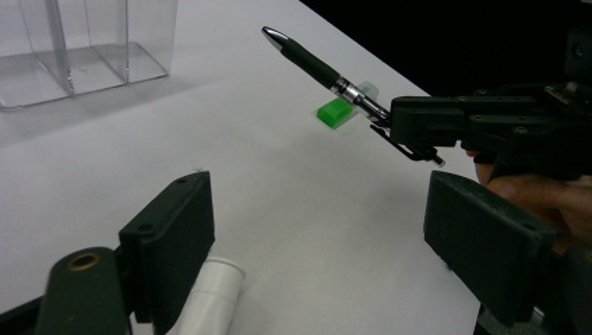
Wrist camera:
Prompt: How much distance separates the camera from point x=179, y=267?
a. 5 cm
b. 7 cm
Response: b

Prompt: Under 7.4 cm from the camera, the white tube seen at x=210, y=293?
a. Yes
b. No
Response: b

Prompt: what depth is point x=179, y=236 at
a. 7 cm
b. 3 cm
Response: a

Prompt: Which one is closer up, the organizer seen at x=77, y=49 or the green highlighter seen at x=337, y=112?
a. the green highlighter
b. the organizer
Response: b

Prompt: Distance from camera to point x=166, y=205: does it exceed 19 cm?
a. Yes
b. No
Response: b

